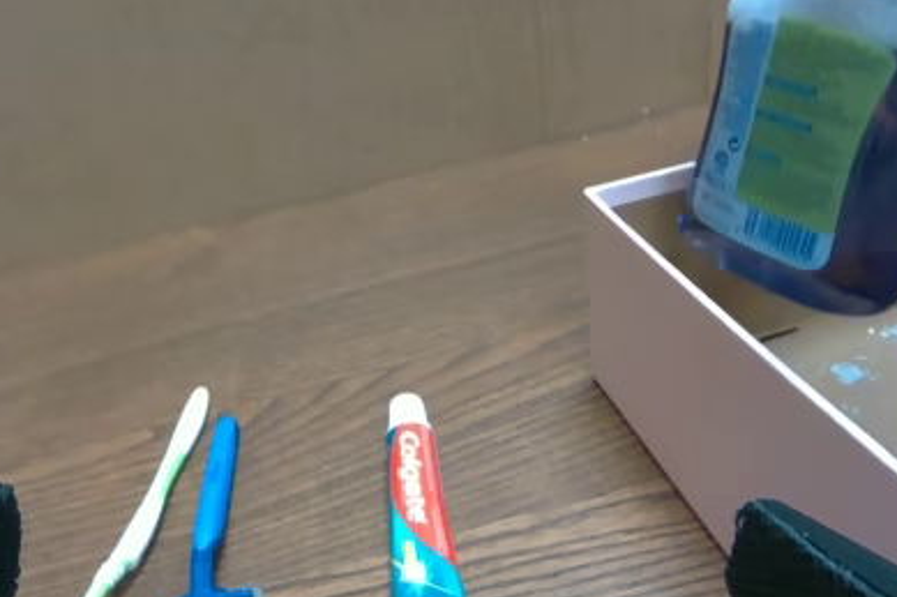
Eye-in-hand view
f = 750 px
<question>How far off are the gripper fingertips from the bottle at (858, 44)? Roughly is fine.</question>
<answer>Straight-line range from the fingertips to the bottle at (858, 44): 22 cm.</answer>
